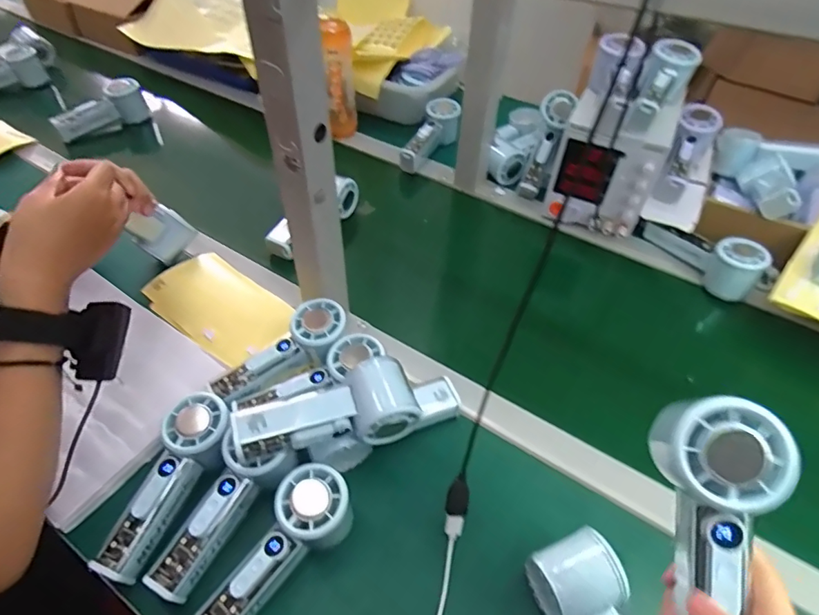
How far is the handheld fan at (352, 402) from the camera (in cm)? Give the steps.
Endpoints: (237, 458), (411, 389)
Actual size ≈ 15.8 cm
Size in the image = √((411 - 237)² + (458 - 389)²) = 187 px
Focal length ≈ 490 px
Depth = focal length × actual size / size in the image = 490 × 15.8 / 187 = 41.4 cm
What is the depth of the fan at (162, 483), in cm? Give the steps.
Endpoints: (214, 395), (117, 583)
Actual size ≈ 17.8 cm
Size in the image = √((214 - 117)² + (583 - 395)²) = 212 px
Depth = focal length × actual size / size in the image = 490 × 17.8 / 212 = 41.1 cm
